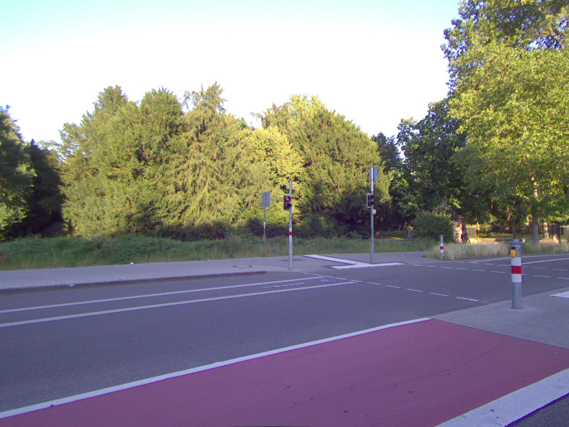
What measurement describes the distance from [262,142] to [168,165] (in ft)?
35.2

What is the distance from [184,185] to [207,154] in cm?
550

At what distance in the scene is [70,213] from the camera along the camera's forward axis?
38.8 metres

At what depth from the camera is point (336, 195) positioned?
3732 centimetres

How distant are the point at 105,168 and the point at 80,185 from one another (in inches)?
294

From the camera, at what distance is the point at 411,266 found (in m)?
13.9

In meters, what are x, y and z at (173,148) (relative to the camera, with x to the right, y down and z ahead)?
(-11.37, -6.37, 35.66)

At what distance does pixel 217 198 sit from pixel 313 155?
1274 cm

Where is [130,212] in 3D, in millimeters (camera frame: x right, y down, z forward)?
(-14675, -112, 32981)

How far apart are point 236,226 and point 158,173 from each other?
930cm

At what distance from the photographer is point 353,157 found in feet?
128

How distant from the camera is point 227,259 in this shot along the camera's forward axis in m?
15.7

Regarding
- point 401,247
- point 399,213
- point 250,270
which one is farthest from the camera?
point 399,213

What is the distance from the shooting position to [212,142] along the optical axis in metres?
36.0

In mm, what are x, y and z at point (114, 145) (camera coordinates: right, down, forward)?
(-15313, -5917, 31154)

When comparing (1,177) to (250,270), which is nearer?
(250,270)

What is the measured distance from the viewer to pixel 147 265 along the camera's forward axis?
13.0 metres

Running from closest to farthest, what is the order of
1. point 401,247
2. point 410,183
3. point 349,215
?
point 401,247 < point 349,215 < point 410,183

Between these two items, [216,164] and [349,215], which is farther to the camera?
[349,215]

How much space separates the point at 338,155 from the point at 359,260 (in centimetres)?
2493

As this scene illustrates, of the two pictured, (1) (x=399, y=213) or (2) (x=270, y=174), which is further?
(1) (x=399, y=213)

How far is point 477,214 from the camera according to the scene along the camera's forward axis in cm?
5706

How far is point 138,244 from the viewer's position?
15.8 m
